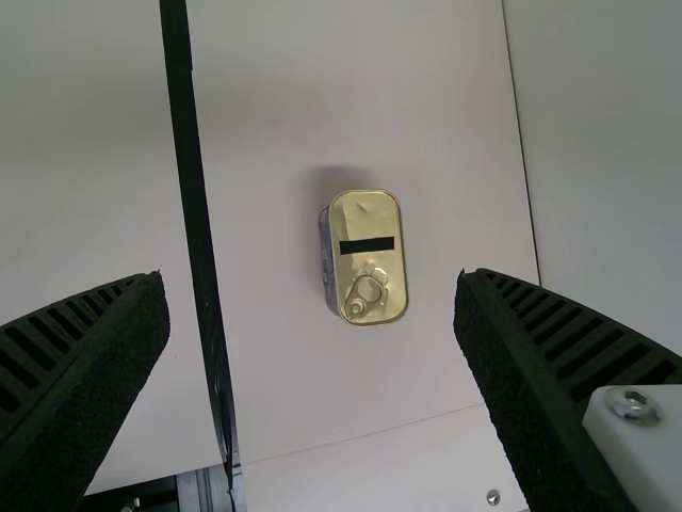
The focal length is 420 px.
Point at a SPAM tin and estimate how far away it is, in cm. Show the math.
Location: (368, 229)
Opposite edges: (355, 190), (369, 324)
Span in pixels = √((369 − 355)² + (324 − 190)²) = 135 px
True span ≈ 9.9 cm
Depth = focal length × true span / span in pixels = 420 × 9.9 / 135 = 30.8 cm
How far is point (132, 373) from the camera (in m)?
0.09
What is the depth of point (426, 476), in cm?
36.6
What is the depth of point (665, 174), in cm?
29.5
